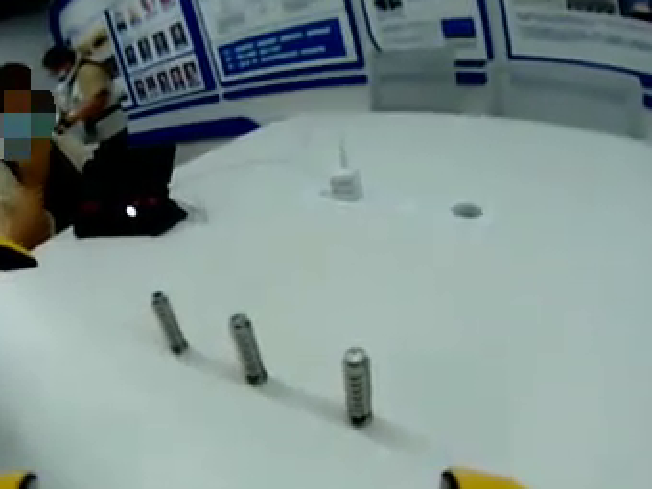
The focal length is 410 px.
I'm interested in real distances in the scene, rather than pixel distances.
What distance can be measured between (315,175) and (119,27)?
10.998 ft

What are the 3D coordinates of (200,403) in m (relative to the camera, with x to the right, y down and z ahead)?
(-0.088, 0.115, 0.264)

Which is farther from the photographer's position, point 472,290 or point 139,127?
point 139,127

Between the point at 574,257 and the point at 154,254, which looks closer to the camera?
the point at 574,257

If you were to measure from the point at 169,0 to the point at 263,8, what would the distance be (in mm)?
884

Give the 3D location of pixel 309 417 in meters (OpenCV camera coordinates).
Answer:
(-0.008, 0.112, 0.246)

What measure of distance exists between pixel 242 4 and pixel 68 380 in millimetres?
2643

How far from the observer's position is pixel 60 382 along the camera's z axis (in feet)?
0.959

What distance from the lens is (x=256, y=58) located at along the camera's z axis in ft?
8.149

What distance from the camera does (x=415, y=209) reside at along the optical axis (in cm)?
50.2

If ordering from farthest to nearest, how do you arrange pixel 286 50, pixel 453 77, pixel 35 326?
pixel 286 50
pixel 453 77
pixel 35 326

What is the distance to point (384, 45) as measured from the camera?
204.1cm

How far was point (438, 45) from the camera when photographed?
1.886 metres

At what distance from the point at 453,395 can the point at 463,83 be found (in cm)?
203.8

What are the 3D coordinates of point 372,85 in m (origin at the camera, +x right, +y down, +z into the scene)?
(0.265, -0.807, 1.941)

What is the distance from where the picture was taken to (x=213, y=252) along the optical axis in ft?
1.562

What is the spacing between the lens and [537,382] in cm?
24.1

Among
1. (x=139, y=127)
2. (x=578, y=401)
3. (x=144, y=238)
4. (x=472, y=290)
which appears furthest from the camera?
(x=139, y=127)

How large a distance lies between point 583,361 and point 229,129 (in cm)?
300.9

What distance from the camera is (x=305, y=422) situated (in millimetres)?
242

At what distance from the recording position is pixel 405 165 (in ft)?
2.158

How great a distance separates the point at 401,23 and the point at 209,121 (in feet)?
5.649
